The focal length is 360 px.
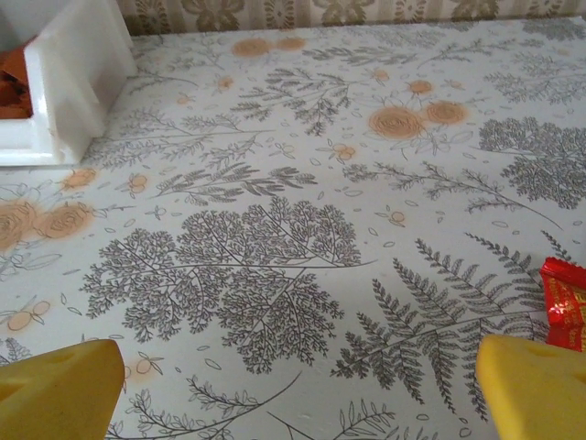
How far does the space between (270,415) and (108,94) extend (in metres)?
0.28

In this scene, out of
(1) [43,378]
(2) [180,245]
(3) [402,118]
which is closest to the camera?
(1) [43,378]

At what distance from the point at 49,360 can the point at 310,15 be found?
1.348 feet

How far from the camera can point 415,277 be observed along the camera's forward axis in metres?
0.19

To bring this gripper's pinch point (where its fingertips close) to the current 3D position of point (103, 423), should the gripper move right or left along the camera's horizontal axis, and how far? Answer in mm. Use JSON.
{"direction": "left", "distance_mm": 48}

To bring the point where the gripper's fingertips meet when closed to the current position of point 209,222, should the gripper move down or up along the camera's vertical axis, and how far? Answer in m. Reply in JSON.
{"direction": "up", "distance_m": 0.034}

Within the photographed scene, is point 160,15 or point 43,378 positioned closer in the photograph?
point 43,378

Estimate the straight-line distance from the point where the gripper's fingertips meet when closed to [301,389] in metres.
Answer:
0.08

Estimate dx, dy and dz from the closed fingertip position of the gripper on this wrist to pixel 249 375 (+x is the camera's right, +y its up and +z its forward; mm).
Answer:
(-22, -36, 70)

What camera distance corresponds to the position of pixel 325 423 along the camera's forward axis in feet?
0.49

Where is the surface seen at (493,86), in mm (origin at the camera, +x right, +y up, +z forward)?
(166, 112, 297)

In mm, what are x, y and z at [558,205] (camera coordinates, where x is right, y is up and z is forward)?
(160, 8, 215)

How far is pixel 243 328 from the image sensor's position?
0.18 meters

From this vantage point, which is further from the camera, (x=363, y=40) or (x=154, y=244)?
(x=363, y=40)

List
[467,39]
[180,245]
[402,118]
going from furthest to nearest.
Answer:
[467,39]
[402,118]
[180,245]

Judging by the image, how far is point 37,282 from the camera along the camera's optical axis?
201 mm

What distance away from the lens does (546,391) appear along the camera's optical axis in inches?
2.75

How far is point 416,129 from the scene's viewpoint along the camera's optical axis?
0.27 metres

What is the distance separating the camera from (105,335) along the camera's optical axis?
17.9 cm

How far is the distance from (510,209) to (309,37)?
0.874ft

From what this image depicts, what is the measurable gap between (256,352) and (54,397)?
4.27 inches

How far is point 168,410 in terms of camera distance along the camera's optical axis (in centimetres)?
15.6

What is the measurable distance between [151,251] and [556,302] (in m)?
0.21

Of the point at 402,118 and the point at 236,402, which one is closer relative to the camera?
the point at 236,402

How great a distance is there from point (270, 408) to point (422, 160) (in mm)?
182

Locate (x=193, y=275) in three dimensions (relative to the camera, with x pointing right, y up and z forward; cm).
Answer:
(-5.7, -3.1, 19.8)

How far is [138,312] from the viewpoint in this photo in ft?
0.61
